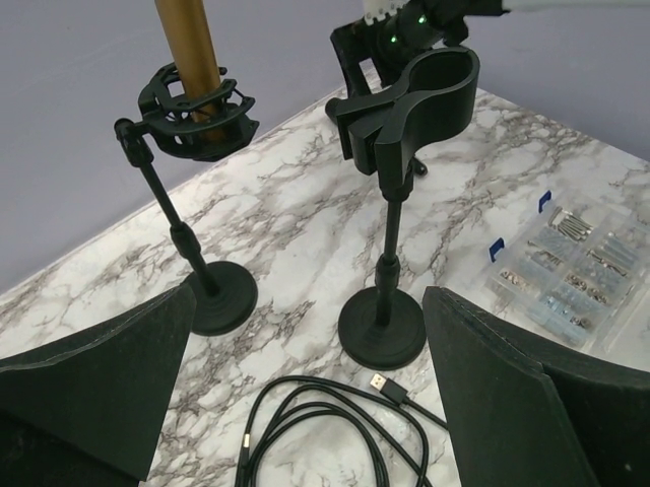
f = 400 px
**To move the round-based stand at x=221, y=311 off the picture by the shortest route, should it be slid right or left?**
left

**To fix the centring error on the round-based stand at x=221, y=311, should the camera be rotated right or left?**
left

